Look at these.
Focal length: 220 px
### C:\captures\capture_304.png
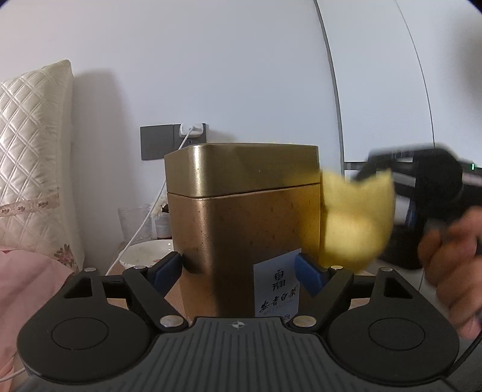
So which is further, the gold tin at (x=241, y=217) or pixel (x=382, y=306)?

The gold tin at (x=241, y=217)

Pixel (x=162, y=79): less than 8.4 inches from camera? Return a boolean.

False

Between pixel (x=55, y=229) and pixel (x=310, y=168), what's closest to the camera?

Pixel (x=310, y=168)

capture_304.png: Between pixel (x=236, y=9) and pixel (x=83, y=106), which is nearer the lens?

Pixel (x=83, y=106)

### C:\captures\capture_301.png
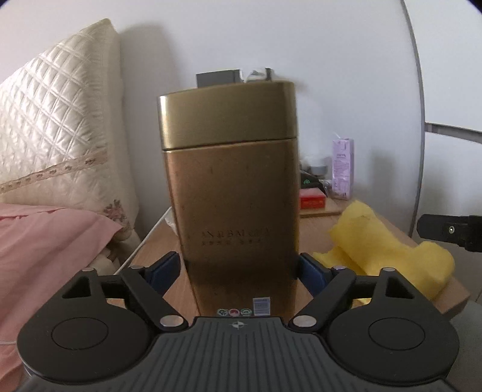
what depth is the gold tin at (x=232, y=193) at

Roughly 4.3 inches

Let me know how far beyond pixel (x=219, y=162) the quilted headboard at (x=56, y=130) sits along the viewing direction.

Roughly 9.8 inches

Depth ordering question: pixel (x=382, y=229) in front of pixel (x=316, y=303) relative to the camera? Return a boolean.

False

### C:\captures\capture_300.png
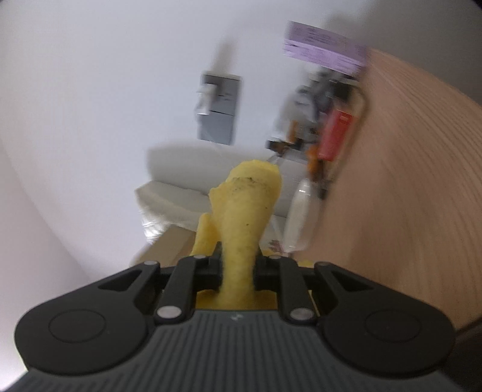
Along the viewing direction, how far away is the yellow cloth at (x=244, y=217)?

Roughly 4.3 inches

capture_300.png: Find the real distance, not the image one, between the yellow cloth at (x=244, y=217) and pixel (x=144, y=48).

Roughly 20.8 inches

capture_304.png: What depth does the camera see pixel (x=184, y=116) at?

Roughly 21.1 inches

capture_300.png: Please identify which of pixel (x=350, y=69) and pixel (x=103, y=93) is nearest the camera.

Pixel (x=350, y=69)

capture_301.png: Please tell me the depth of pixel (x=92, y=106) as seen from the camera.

Roughly 14.5 inches

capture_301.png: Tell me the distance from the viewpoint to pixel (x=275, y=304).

Roughly 5.0 inches

